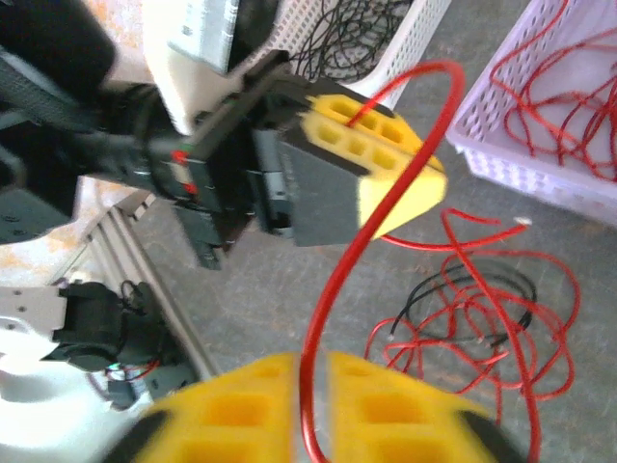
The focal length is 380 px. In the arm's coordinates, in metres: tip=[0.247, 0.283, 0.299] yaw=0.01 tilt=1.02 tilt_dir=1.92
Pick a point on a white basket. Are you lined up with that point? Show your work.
White basket: pixel (496, 158)
Spot straight below the gripper: (473, 406)
Error right in the image ≈ 0.062 m
Error up in the image ≈ 0.177 m
Image right, in the arm's axes = (cos(yaw), sin(yaw)) = (cos(0.01), sin(0.01)) = (1.000, 0.010)
Image up, in the arm's axes = (-sin(yaw), cos(yaw)) = (-0.010, 1.000)
Move = error right × image right + error up × image up = 0.062 × (1.000, 0.010) + 0.177 × (-0.010, 1.000) = (0.060, 0.178) m
New position = tip + move = (0.247, 0.283) + (0.060, 0.178) = (0.307, 0.461) m
Distance to move = √(0.060² + 0.178²) = 0.188 m
Lined up (within 0.02 m)? 0.188 ≥ 0.02, so no
